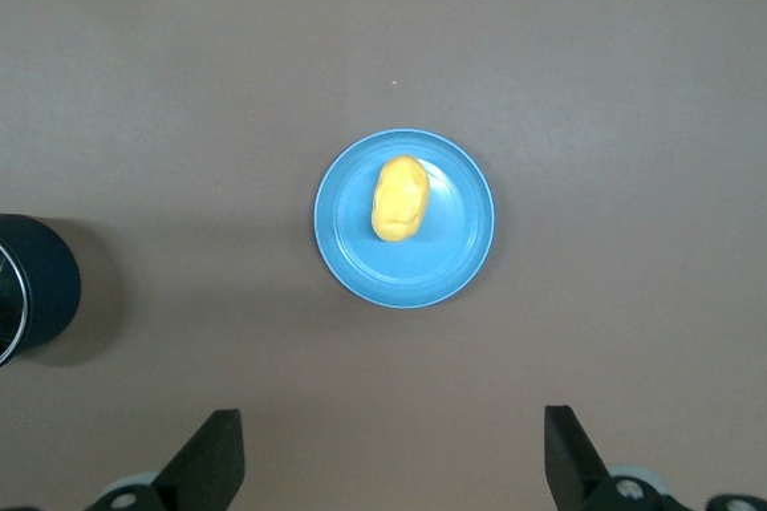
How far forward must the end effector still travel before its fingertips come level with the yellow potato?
37.3 cm.
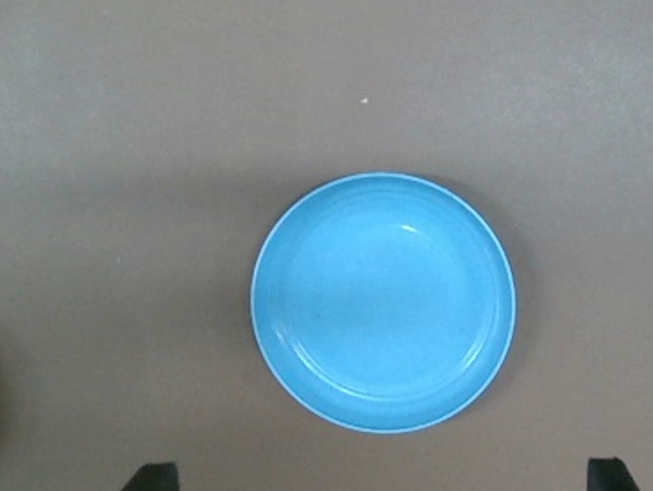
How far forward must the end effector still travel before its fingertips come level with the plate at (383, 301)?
36.6 cm.
